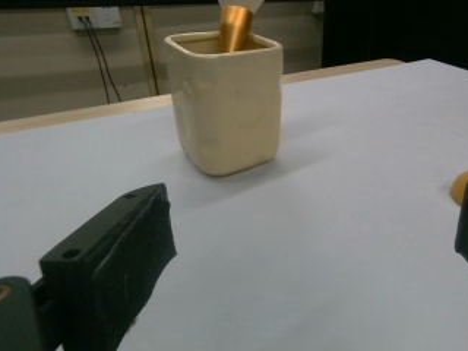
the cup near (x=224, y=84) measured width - 9.7 cm.
